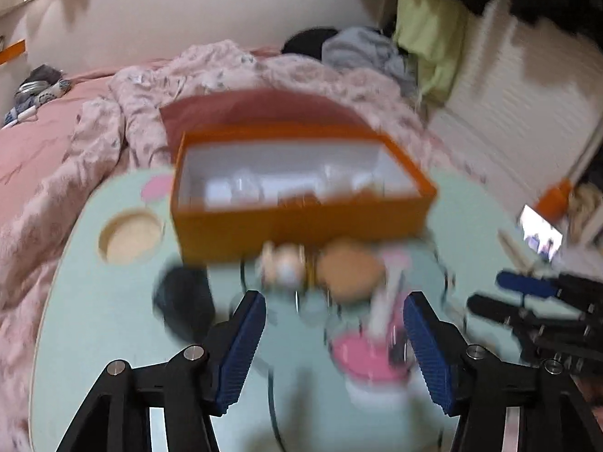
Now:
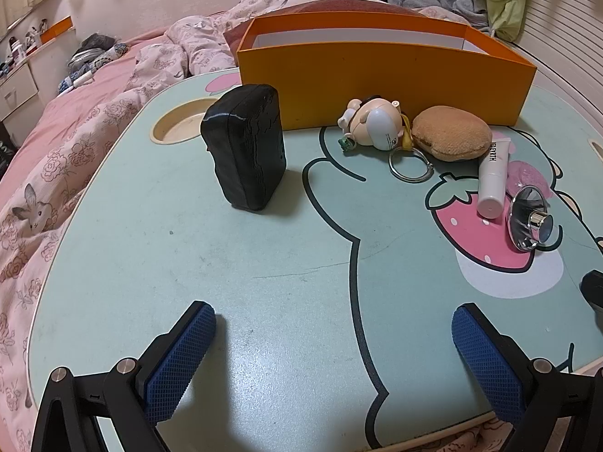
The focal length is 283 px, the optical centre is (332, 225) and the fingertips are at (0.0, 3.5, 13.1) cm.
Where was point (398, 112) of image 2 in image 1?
[303, 264]
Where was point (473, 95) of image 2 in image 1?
[374, 225]
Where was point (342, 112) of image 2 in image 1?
[259, 252]
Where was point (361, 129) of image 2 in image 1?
[273, 279]
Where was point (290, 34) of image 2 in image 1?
[218, 150]
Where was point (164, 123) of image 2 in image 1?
[107, 232]
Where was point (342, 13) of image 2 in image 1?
[268, 125]
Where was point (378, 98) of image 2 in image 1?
[287, 245]
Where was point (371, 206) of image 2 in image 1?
[281, 336]
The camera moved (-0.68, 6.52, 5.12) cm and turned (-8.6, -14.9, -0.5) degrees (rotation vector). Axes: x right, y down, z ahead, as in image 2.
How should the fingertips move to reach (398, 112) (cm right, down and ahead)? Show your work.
In image 1: (303, 264)
Lens distortion: too large to triangulate
Estimated depth ~ 16.2 cm
Right of the camera ~ 4.1 cm
Down from the camera ~ -7.0 cm
From the fingertips = (right, down, depth) - fingertips = (4.1, -7.0, 16.2) - (0.0, 3.5, 13.1) = (4.1, -10.5, 3.1) cm
Between the fingers? no
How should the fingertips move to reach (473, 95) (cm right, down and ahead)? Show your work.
In image 1: (374, 225)
Lens distortion: too large to triangulate
Estimated depth ~ 18.5 cm
Right of the camera ~ 11.1 cm
Down from the camera ~ -10.2 cm
From the fingertips = (right, down, depth) - fingertips = (11.1, -10.2, 18.5) - (0.0, 3.5, 13.1) = (11.1, -13.7, 5.4) cm
Between the fingers? no
